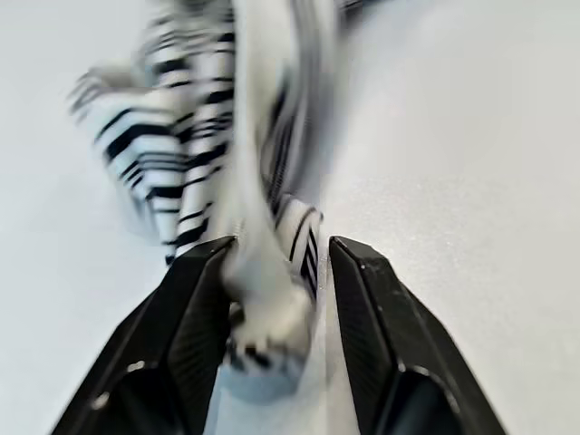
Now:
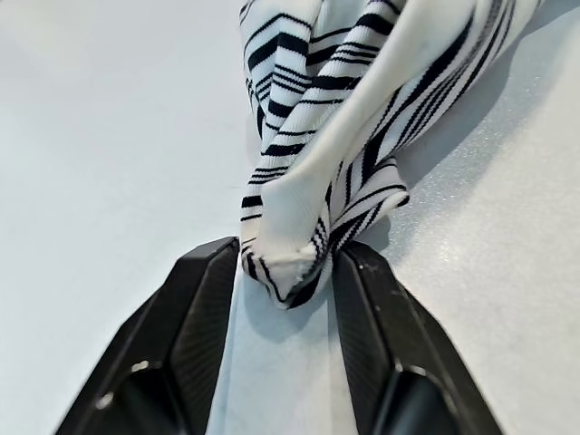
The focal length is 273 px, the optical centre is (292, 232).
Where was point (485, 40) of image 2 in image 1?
[307, 87]
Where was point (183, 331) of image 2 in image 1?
on the gripper
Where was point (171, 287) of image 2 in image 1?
on the gripper
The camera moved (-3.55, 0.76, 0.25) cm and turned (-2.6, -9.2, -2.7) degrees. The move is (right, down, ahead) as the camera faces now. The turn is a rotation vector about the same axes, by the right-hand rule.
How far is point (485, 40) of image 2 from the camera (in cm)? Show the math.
Match in image 1: (307, 87)
Lens distortion: small
With the camera's turn undone = (307, 87) rotated by (2.6, 9.2, 2.7) degrees = (360, 69)
Parallax in x = 360 - 485 = -125 px
Pixels from centre = 360 - 292 = 68 px
Depth = (focal length × move right - pixels from centre × move ahead) / parallax = (273 × (-3.55) - 68 × 0.25) / (-125) = (-969.15 - 17) / (-125) = -986.15 / (-125) = 7.9 cm
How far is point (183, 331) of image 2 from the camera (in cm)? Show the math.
Match in image 1: it moves with the camera, so can't triangulate
Depth by eye ≈ 5.8 cm
